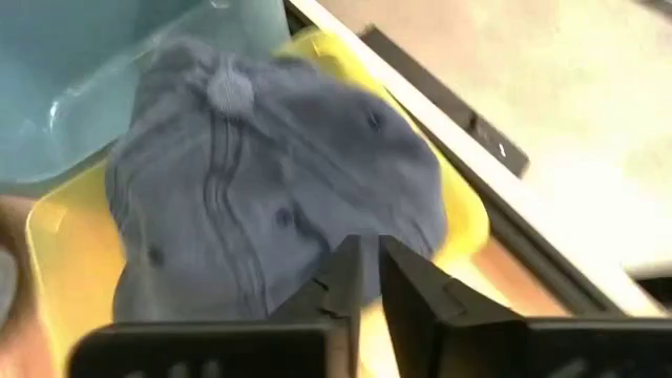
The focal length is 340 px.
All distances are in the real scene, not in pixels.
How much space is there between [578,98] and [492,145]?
1.139 m

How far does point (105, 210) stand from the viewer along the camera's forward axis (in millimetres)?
274

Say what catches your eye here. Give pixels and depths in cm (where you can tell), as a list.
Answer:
- hat [274, 189]
- yellow bin [462, 225]: 19.2 cm

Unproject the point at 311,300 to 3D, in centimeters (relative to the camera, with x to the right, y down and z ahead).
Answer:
(-0.6, 2.1, 6.4)

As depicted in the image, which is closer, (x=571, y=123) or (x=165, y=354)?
(x=165, y=354)

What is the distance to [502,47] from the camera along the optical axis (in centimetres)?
124.1

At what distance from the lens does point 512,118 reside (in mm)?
1144

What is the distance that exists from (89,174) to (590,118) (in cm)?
133.6

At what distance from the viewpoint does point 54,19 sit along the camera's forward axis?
1.025ft

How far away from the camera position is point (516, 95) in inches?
46.08

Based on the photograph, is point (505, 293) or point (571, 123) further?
point (571, 123)

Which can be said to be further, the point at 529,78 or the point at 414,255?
the point at 529,78

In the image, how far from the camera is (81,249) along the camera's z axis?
0.837ft

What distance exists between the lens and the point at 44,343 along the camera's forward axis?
0.269m

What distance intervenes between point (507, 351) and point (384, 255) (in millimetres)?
53

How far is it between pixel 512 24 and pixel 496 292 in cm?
136.5

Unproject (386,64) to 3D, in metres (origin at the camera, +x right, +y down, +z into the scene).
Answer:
(0.040, -0.110, 0.298)

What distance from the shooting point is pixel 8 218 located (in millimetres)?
318
